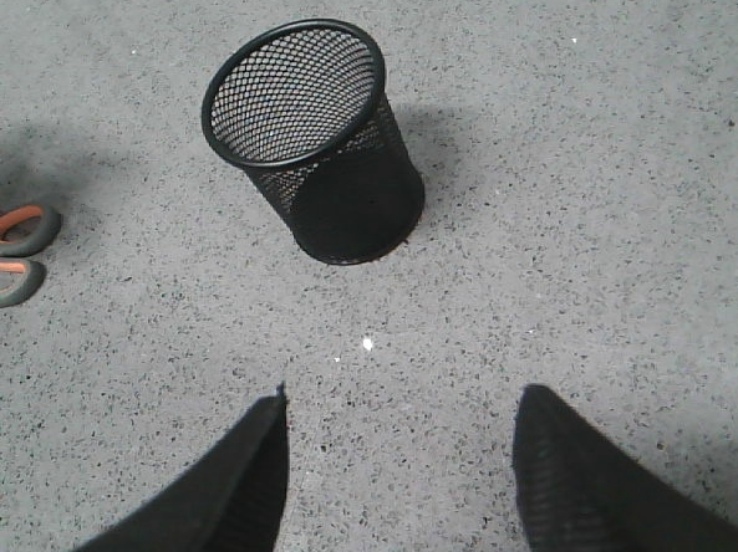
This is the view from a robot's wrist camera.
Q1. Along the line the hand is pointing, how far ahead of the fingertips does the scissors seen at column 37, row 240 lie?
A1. About 0.291 meters.

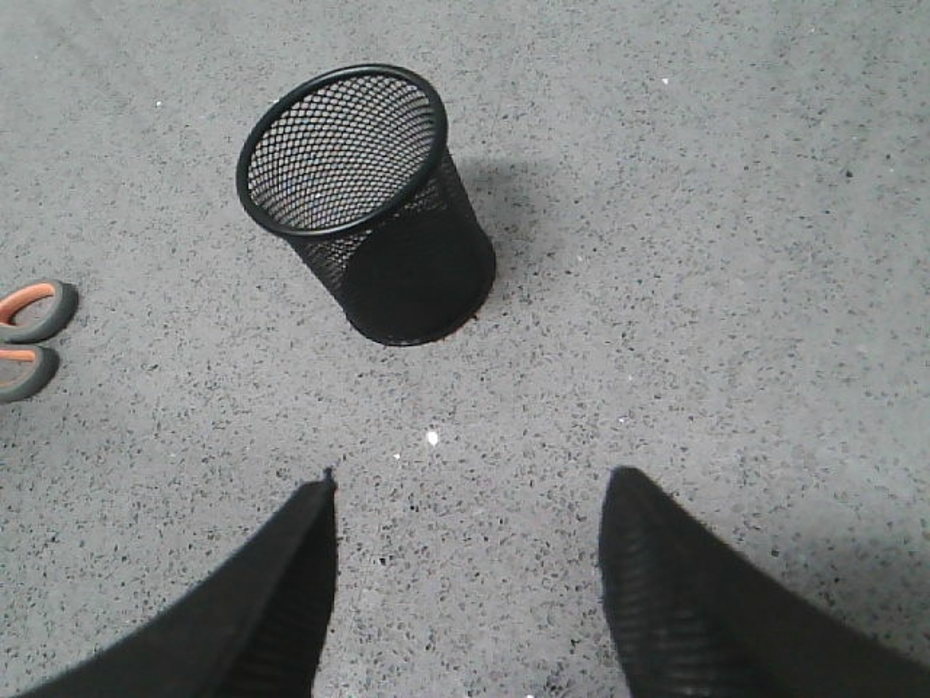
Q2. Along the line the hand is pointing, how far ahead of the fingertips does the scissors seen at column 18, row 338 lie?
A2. About 0.292 meters.

